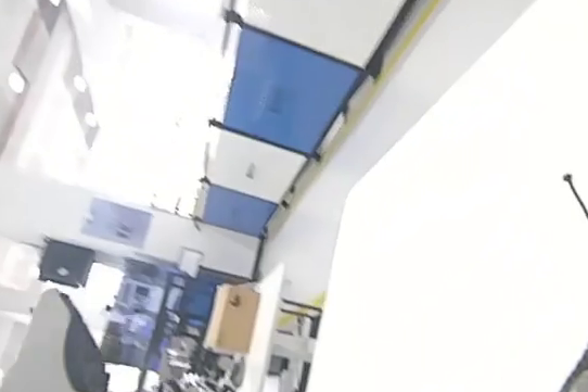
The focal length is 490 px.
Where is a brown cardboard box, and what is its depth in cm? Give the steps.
Location: (233, 311)
Edges: (225, 353), (239, 285)
Size in the image = sqrt((239 - 225)**2 + (353 - 285)**2) = 69 px
True size ~ 28.5 cm
Distance = focal length * true size / size in the image = 490 * 28.5 / 69 = 202.4 cm
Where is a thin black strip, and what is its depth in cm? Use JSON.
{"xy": [566, 175], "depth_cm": 39.0}
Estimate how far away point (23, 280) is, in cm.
637.7
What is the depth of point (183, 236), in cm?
497.3
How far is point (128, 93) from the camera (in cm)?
655.6
